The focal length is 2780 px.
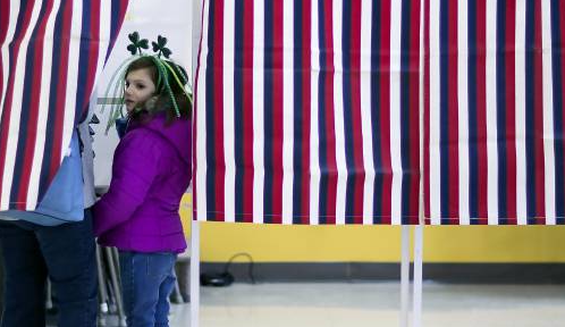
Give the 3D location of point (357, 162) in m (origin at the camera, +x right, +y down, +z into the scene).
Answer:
(0.24, 0.00, 8.87)

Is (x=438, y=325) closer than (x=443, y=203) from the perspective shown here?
No

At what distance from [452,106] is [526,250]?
27.8 feet

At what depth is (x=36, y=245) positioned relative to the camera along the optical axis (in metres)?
8.71

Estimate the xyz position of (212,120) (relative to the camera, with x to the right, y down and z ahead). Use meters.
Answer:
(-0.22, -0.13, 8.70)

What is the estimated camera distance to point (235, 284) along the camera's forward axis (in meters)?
17.1

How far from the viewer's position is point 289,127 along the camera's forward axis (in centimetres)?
877

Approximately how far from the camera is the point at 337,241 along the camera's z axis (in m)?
17.4

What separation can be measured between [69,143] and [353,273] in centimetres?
912

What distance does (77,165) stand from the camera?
8417 mm

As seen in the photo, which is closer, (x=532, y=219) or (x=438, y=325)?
(x=532, y=219)

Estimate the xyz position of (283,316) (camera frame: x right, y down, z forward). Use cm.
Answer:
(0, 79, 1440)

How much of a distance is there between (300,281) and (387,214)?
853 cm

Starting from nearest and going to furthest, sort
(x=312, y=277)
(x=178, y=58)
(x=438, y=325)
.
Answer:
(x=178, y=58) < (x=438, y=325) < (x=312, y=277)

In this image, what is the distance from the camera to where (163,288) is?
9.02 meters

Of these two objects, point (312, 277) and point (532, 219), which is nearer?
point (532, 219)

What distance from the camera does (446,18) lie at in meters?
8.91

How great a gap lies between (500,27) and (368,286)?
26.1ft

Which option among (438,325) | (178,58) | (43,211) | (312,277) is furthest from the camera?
(312,277)

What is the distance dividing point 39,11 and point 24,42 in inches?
4.2

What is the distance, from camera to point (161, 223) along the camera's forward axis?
28.6 feet

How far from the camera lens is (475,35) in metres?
8.96

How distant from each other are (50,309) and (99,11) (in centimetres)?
620
